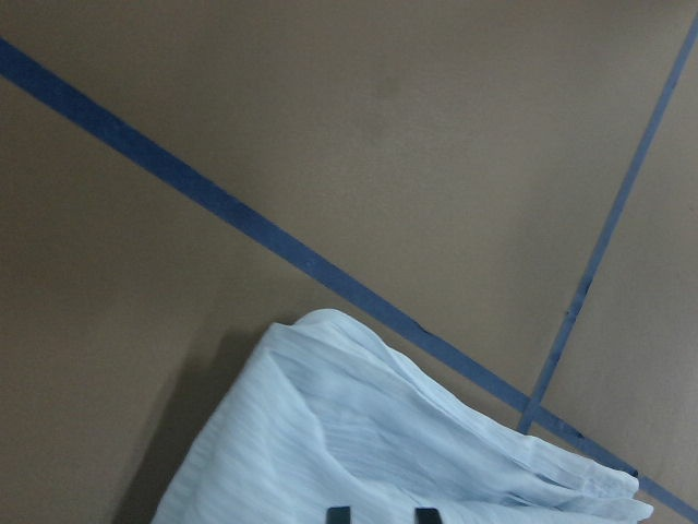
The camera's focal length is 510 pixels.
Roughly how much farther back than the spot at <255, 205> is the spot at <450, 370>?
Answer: About 5.8 centimetres.
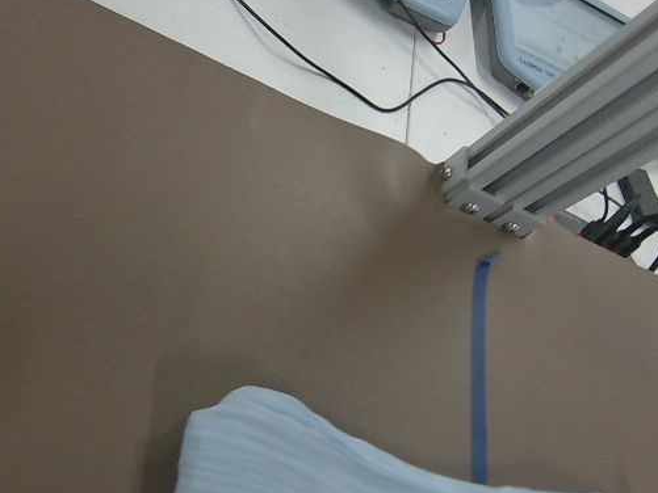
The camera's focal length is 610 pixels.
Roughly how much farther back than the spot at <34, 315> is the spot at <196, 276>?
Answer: About 4.1 centimetres.
